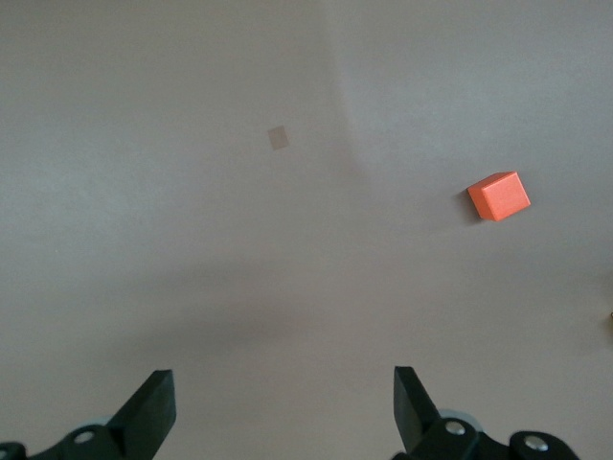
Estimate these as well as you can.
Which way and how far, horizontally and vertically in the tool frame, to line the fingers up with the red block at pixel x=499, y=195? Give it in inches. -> right 9.9 inches and up 3.3 inches
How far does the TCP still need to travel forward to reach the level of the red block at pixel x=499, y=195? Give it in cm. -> roughly 31.6 centimetres
